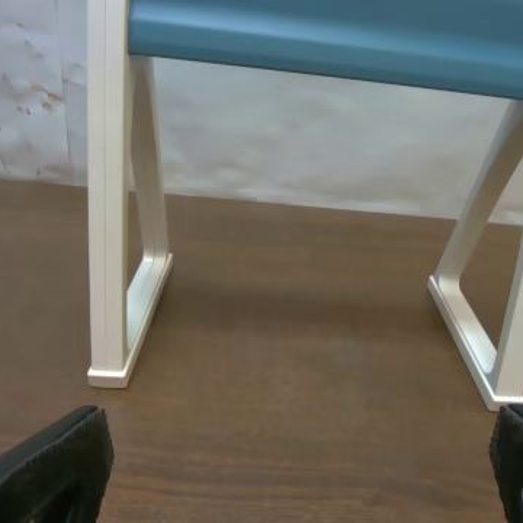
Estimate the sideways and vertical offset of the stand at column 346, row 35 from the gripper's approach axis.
It's 0.8 inches right and 2.5 inches up in the gripper's frame.
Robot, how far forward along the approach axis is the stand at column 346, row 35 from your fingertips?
The stand at column 346, row 35: 9.2 inches.
